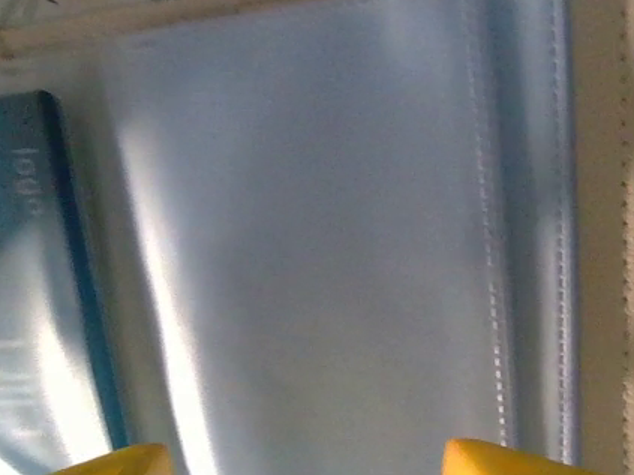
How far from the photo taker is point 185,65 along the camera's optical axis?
9.5 centimetres

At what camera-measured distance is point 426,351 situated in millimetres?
103

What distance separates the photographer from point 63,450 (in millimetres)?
112

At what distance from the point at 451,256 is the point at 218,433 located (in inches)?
2.10

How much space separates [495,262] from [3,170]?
8.6 cm

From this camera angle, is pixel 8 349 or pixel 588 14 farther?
pixel 8 349

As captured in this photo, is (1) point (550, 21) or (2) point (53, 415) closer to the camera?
(1) point (550, 21)

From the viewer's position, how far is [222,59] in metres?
0.09

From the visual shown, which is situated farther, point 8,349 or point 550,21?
point 8,349

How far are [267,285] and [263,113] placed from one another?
28mm

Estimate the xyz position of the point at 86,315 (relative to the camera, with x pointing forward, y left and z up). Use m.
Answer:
(0.105, 0.042, -0.014)

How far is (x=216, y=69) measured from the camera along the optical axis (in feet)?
0.31

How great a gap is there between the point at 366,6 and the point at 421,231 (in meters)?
0.04

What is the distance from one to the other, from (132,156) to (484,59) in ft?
0.20

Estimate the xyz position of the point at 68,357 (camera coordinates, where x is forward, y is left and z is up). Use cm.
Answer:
(10.7, 4.7, -2.2)

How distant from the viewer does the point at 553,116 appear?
0.301 feet

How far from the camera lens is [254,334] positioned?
101 millimetres

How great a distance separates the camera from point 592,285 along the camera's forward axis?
9.6 centimetres

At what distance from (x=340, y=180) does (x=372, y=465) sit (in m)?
0.05

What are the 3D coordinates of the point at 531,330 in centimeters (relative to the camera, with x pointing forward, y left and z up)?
(10.0, -3.6, -1.6)

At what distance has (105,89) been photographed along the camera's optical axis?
0.330 feet
